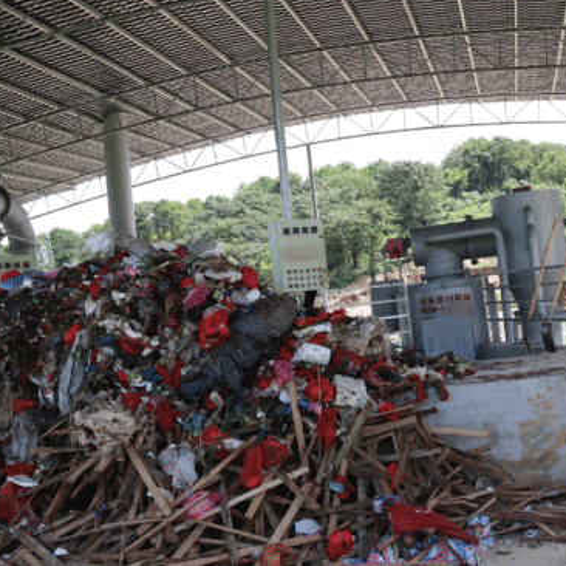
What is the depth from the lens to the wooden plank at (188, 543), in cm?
455.1
